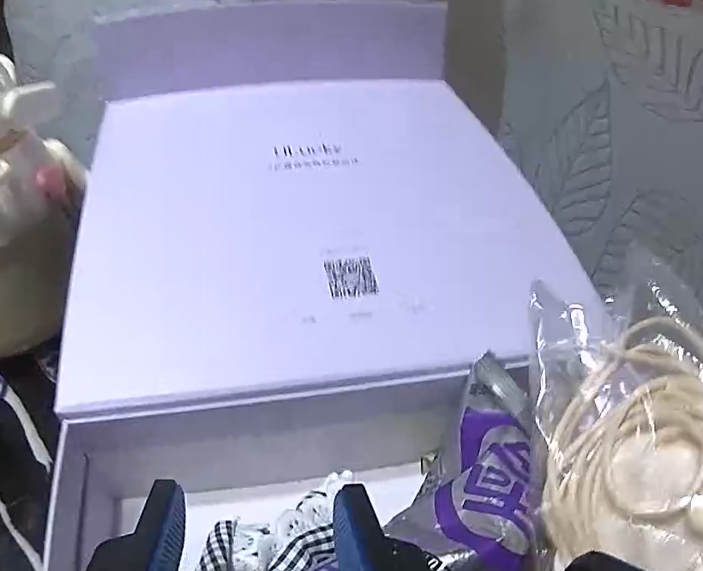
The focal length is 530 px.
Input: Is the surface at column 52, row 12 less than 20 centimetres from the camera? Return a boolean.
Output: False
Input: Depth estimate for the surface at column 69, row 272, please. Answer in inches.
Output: The depth is 9.6 inches.
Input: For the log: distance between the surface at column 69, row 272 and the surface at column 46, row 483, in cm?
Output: Just about 11.0 centimetres.
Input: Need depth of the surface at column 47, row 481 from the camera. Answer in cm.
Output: The depth is 19.3 centimetres.
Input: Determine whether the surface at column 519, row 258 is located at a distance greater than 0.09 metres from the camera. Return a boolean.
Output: True
